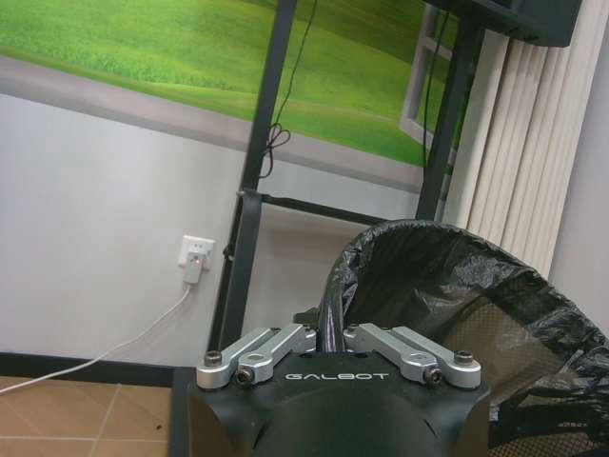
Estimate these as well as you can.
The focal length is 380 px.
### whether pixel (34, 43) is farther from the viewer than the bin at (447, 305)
Yes

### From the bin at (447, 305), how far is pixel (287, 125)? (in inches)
34in

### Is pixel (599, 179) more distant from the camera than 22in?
Yes

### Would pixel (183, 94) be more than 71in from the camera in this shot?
No

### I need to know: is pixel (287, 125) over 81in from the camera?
No

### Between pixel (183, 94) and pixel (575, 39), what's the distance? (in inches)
46in

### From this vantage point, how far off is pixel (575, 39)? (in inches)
44in

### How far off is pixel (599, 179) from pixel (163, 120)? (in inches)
50in

